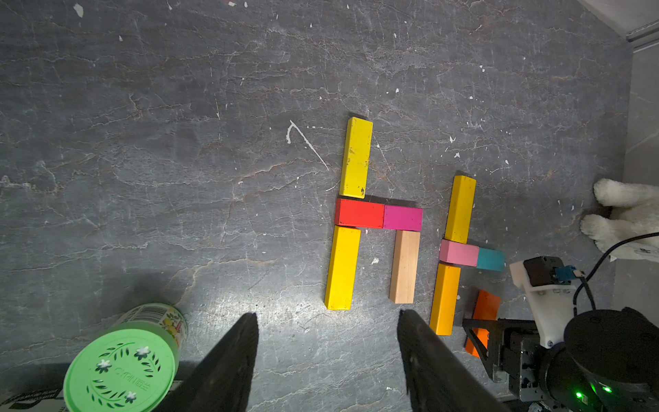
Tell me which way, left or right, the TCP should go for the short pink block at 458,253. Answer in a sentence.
From the hand's current position, the short pink block at 458,253 is to the right.
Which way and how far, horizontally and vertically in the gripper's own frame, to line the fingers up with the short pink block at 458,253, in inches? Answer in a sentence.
The sideways and vertical offset from the gripper's axis to the short pink block at 458,253 is 7.3 inches to the right and 5.0 inches down.
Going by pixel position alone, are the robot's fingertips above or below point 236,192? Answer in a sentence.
The robot's fingertips appear below point 236,192 in the image.
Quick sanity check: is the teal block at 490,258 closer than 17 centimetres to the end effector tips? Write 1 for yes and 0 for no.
0
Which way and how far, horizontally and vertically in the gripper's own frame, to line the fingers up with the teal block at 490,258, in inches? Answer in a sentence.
In the end effector's frame, pointing the fingers straight at the teal block at 490,258 calls for a shift of 9.8 inches to the right and 5.9 inches down.
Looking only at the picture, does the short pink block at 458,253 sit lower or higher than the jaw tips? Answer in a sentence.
In the picture, the short pink block at 458,253 appears higher than the jaw tips.
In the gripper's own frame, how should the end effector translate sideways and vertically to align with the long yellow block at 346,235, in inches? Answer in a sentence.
To center the long yellow block at 346,235 on the tool axis, the gripper moves 0.8 inches to the right and 2.8 inches down.
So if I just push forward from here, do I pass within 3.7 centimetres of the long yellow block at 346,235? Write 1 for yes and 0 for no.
0
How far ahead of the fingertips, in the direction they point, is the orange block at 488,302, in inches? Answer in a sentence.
Looking down the gripper's axis, the fingertips are behind the orange block at 488,302 by 7.3 inches.
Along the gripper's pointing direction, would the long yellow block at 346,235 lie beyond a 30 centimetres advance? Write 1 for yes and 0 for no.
0
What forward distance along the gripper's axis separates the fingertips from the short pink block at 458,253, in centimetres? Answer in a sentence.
In the gripper's forward direction, the gap from the tips to the short pink block at 458,253 measures 19.8 centimetres.
